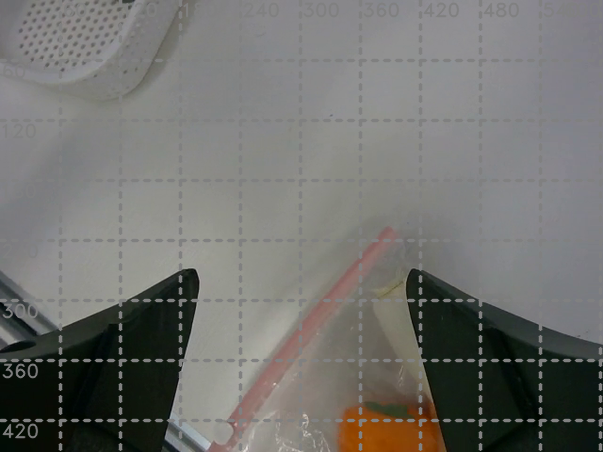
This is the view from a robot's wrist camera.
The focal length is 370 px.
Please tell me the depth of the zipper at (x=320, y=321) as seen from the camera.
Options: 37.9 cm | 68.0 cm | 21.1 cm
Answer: 37.9 cm
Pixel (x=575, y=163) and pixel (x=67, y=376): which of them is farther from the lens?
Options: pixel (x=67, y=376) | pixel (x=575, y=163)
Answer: pixel (x=575, y=163)
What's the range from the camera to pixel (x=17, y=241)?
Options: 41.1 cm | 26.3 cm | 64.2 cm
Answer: 41.1 cm
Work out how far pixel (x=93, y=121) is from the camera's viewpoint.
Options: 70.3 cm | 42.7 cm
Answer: 42.7 cm
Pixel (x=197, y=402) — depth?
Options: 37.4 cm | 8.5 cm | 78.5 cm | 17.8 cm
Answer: 37.4 cm
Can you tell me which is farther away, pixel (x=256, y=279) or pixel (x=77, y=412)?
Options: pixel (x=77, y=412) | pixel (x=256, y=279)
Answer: pixel (x=256, y=279)
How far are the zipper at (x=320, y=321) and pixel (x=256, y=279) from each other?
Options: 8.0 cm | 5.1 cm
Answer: 8.0 cm
